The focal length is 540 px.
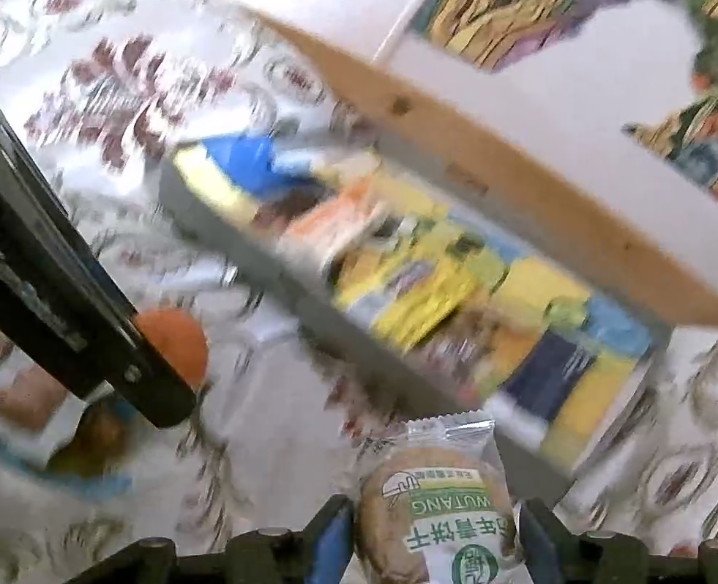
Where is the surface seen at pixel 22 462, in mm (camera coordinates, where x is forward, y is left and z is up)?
(201, 152, -67)

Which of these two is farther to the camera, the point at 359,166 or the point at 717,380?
the point at 359,166

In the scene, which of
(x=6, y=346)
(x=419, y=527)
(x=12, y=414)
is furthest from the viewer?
(x=6, y=346)

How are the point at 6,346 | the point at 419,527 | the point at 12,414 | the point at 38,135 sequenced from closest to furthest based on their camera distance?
the point at 419,527 < the point at 12,414 < the point at 6,346 < the point at 38,135

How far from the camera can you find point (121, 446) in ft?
0.791

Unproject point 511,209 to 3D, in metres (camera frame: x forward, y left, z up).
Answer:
(0.544, -0.154, 0.088)

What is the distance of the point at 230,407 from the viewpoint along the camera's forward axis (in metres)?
0.273

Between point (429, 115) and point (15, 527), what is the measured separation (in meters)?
0.532

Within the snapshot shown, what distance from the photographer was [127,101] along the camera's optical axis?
0.431 meters

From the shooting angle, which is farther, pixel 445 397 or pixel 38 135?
pixel 38 135

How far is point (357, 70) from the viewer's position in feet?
1.982

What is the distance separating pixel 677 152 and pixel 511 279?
0.274m

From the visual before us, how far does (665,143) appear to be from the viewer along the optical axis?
0.523 metres

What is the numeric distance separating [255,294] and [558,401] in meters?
0.195

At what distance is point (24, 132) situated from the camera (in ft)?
1.211

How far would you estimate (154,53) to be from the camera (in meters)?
0.464

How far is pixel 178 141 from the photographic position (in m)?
0.436

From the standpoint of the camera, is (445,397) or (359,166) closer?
(445,397)

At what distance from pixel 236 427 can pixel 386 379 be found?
82mm

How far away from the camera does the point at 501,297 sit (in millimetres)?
418

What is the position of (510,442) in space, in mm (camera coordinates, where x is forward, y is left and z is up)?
(243, -71, -70)

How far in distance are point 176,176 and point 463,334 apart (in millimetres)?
231

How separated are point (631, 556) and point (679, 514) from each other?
0.664ft
